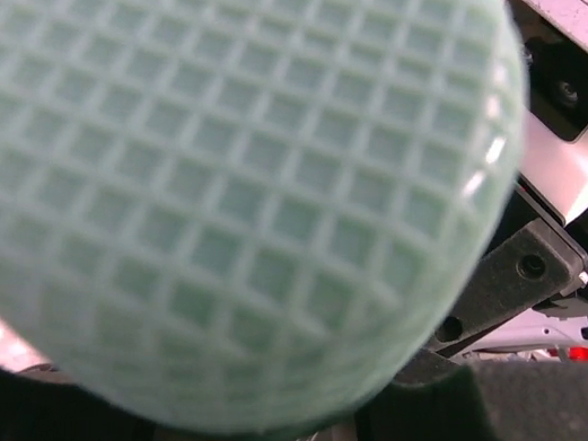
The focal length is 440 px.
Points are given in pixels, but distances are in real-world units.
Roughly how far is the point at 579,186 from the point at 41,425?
162mm

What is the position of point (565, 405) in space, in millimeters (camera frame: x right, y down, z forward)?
(20, 13, 31)

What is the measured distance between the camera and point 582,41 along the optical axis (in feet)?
0.383

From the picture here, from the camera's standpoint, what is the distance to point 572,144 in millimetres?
145

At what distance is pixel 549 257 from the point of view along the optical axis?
0.137m

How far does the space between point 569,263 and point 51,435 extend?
14.6 centimetres

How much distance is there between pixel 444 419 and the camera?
3.1 centimetres

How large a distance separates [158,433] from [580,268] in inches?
5.44

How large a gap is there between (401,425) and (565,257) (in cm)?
13.1

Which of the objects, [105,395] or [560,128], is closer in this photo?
[105,395]

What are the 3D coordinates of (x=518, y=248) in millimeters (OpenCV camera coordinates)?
(71, 9, 140)

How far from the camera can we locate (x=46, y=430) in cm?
3.5

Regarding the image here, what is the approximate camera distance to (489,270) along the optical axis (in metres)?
0.144

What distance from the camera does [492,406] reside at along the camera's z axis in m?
0.031

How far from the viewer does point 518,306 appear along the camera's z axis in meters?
0.142

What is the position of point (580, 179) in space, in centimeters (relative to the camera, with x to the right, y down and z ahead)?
(9.5, -1.3, 14.6)

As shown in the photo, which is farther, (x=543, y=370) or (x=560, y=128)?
(x=560, y=128)

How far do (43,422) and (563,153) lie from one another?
0.531 ft

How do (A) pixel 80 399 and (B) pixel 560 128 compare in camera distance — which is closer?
(A) pixel 80 399

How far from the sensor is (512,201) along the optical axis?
0.149m
